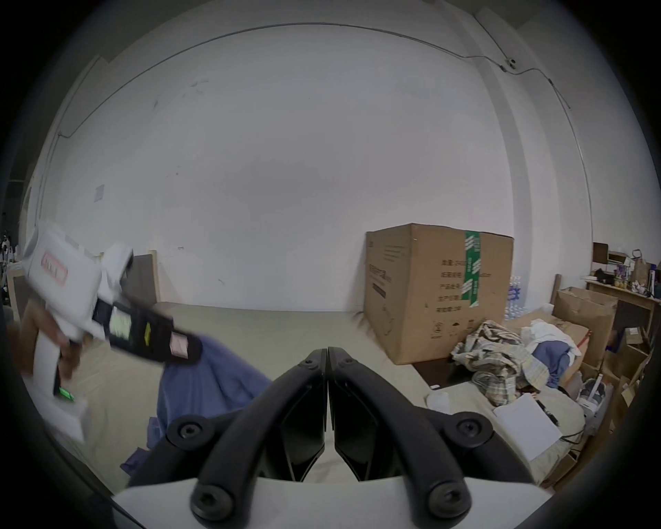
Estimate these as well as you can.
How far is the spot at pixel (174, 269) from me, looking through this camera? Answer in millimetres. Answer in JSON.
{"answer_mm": 1118}
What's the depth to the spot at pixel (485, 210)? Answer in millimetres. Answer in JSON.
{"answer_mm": 1185}
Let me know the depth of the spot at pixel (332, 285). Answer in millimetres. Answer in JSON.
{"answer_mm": 1196}
